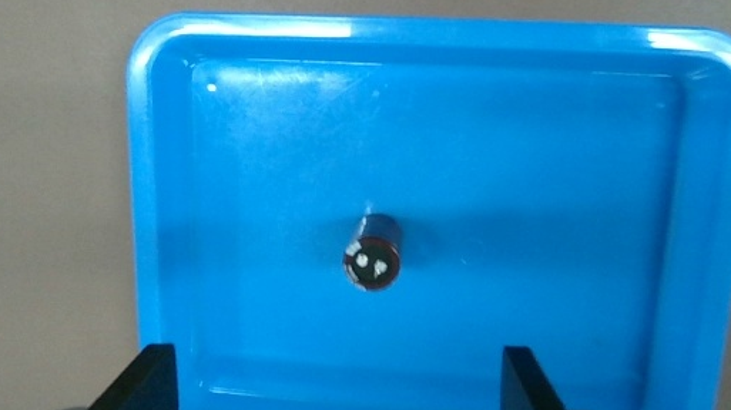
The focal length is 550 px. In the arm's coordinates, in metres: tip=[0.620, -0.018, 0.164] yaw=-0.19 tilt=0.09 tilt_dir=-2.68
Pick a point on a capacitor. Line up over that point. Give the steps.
Capacitor: at (372, 251)
Where the gripper would land: (369, 258)
Gap right in the image ≈ 0.001 m
Gap up in the image ≈ 0.003 m
Image right, in the arm's axes = (cos(yaw), sin(yaw)) = (cos(-0.19), sin(-0.19)) = (0.982, -0.189)
Image up, in the arm's axes = (-sin(yaw), cos(yaw)) = (0.189, 0.982)
Move = gap right × image right + gap up × image up = 0.001 × (0.982, -0.189) + 0.003 × (0.189, 0.982) = (0.002, 0.003) m
Target = tip + move = (0.620, -0.018) + (0.002, 0.003) = (0.622, -0.015) m
Distance to move = √(0.002² + 0.003²) = 0.004 m
Lined up to begin with (within 0.02 m)? 0.004 < 0.02, so yes
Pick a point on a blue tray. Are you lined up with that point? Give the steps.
Blue tray: at (163, 248)
Where the gripper would land: (369, 258)
Gap right in the image ≈ -0.123 m
Gap up in the image ≈ -0.003 m
Image right, in the arm's axes = (cos(yaw), sin(yaw)) = (cos(-0.19), sin(-0.19)) = (0.982, -0.189)
Image up, in the arm's axes = (-sin(yaw), cos(yaw)) = (0.189, 0.982)
Move = gap right × image right + gap up × image up = -0.123 × (0.982, -0.189) + (-0.003) × (0.189, 0.982) = (-0.121, 0.020) m
Target = tip + move = (0.620, -0.018) + (-0.121, 0.020) = (0.499, 0.002) m
Distance to move = √((-0.121)² + 0.020²) = 0.123 m
Lined up (within 0.02 m)? 0.123 ≥ 0.02, so no
